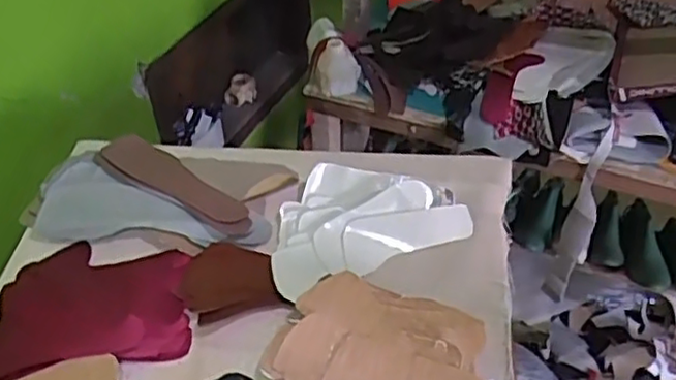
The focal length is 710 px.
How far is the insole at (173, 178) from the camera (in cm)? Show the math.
Edges: (104, 146), (250, 226)
True size ≈ 22.2 cm
Size in pixels = √((250 - 104)² + (226 - 146)²) = 166 px
Depth = focal length · true size / size in pixels = 710 · 22.2 / 166 = 95.0 cm
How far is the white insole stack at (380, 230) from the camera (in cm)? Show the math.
Edges: (273, 279), (468, 207)
True size ≈ 25.7 cm
Size in pixels = √((468 - 273)² + (279 - 207)²) = 208 px
Depth = focal length · true size / size in pixels = 710 · 25.7 / 208 = 87.7 cm
